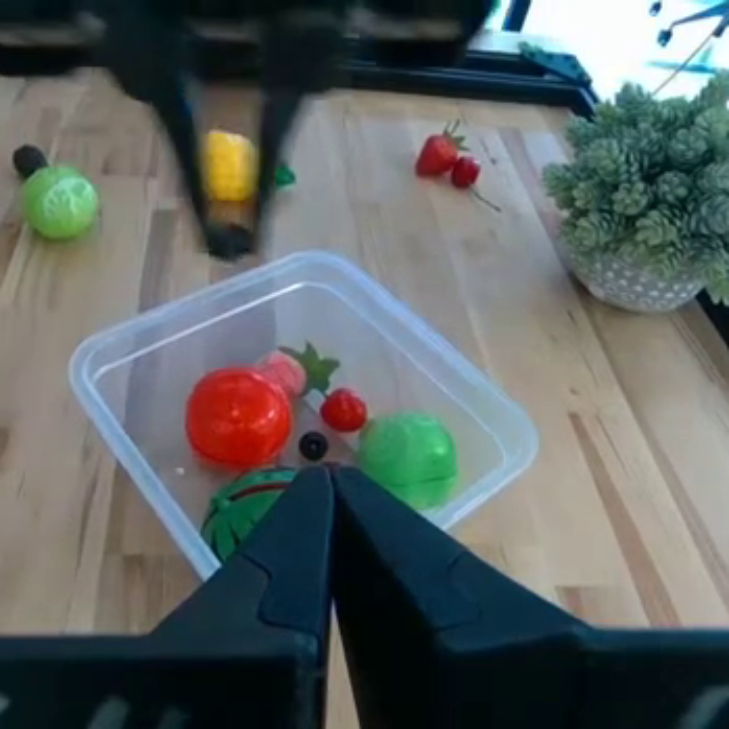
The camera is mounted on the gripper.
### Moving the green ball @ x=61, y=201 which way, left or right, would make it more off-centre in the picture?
Left

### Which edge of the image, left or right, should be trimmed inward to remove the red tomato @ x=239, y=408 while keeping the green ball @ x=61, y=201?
Right

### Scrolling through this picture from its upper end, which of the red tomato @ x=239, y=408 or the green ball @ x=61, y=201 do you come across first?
The green ball

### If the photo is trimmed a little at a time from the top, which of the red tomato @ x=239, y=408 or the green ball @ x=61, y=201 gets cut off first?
The green ball

